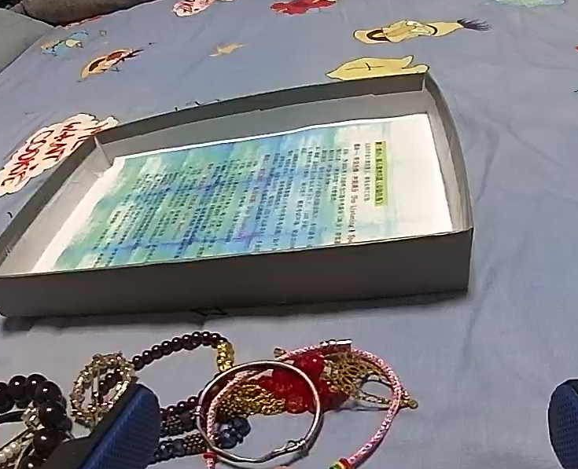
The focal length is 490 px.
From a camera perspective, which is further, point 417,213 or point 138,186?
point 138,186

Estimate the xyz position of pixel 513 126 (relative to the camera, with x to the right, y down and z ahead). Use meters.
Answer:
(0.160, -0.080, 0.316)

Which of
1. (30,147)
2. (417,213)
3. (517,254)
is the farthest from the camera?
(30,147)

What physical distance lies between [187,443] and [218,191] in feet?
0.642

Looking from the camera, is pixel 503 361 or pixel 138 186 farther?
pixel 138 186

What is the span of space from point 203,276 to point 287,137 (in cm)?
17.8

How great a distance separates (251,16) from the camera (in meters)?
0.745

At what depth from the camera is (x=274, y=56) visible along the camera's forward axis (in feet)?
1.805

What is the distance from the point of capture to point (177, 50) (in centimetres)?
68.0

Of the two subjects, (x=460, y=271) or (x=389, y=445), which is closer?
(x=389, y=445)

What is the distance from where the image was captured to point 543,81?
0.367m

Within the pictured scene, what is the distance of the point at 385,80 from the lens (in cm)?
34.6

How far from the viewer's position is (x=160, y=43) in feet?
2.432

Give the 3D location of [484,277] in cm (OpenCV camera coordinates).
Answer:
(9.2, 2.0, 21.6)

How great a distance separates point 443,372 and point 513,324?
0.128 ft

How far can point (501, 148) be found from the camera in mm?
295

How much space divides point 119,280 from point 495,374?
0.182 m

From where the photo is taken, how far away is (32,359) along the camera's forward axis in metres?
0.250

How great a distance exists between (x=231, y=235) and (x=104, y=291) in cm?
8.6

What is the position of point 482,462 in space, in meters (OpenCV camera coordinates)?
(0.067, 0.081, 0.147)

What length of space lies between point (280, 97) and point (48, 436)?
286 millimetres

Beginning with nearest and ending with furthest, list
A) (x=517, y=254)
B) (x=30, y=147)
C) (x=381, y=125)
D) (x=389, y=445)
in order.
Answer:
1. (x=389, y=445)
2. (x=517, y=254)
3. (x=381, y=125)
4. (x=30, y=147)

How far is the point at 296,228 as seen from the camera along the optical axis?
283 mm
